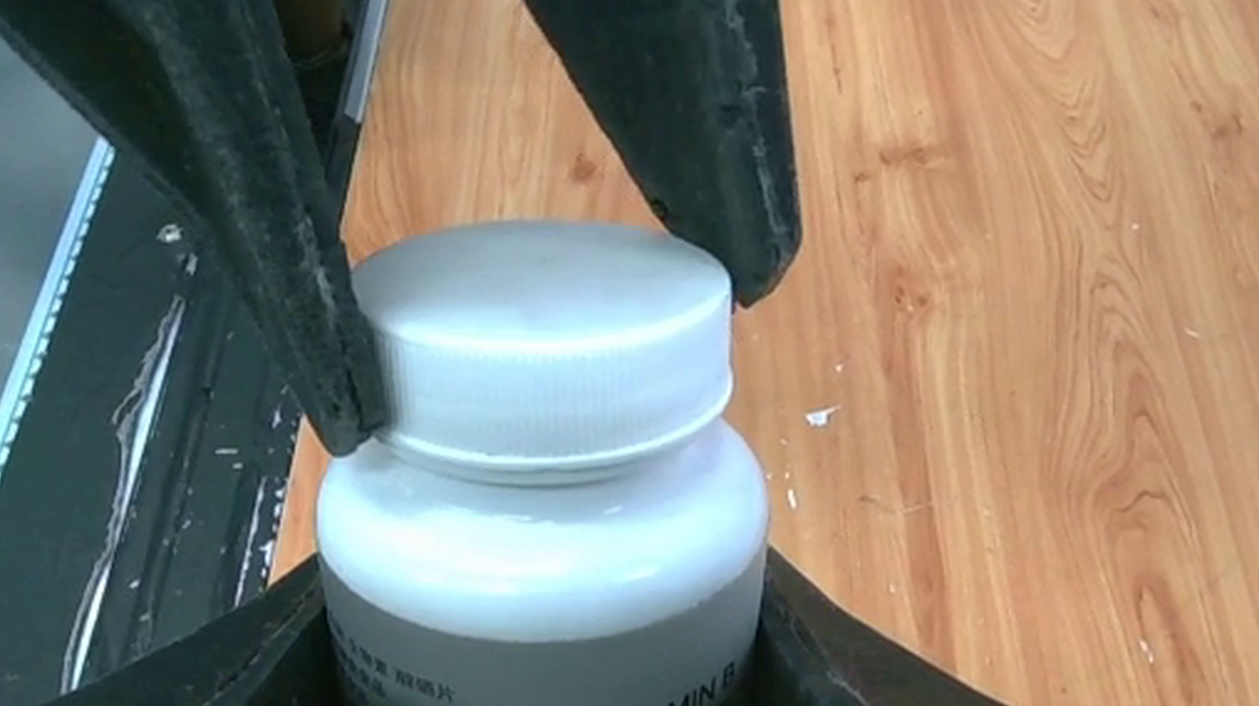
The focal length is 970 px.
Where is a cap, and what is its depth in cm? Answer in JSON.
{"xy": [541, 345], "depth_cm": 8.3}
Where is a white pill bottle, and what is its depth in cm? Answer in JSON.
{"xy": [541, 546], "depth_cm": 8.8}
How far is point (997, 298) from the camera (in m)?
0.460
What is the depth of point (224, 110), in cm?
7.2
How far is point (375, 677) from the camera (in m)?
0.098
